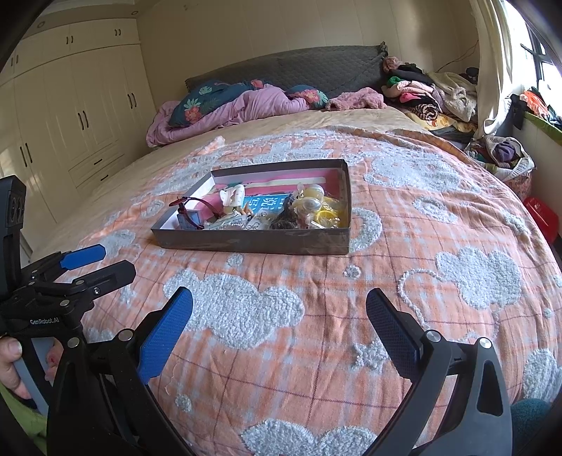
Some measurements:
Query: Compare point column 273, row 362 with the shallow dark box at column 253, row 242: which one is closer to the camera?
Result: point column 273, row 362
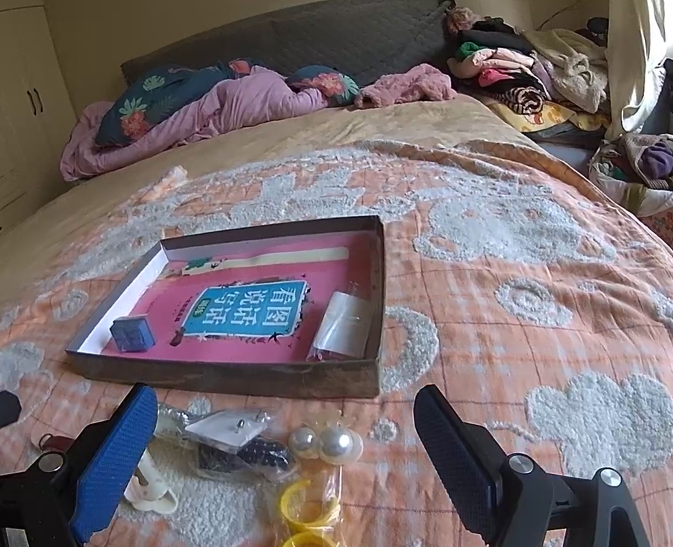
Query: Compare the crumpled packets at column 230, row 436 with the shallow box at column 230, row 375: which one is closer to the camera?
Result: the crumpled packets
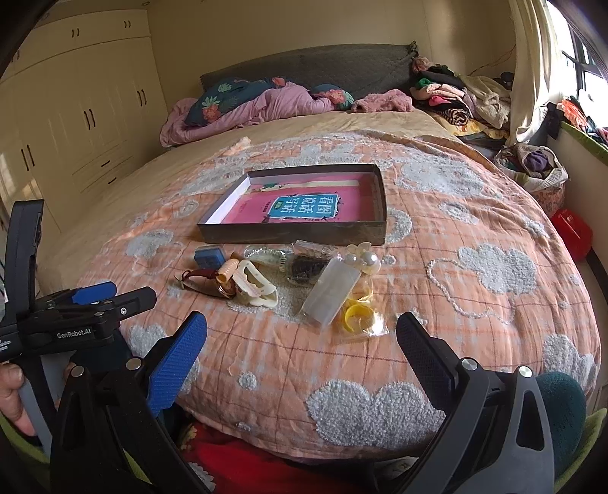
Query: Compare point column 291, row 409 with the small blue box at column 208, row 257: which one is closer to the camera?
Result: point column 291, row 409
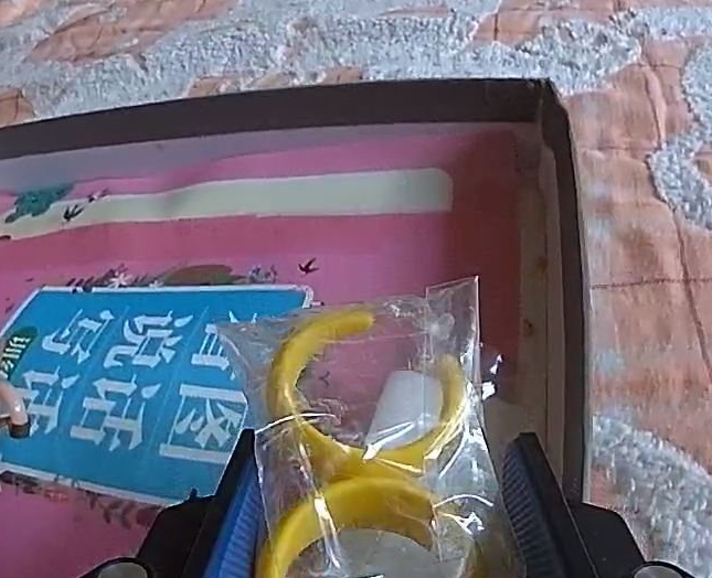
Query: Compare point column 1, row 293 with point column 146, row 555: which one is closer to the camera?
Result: point column 146, row 555
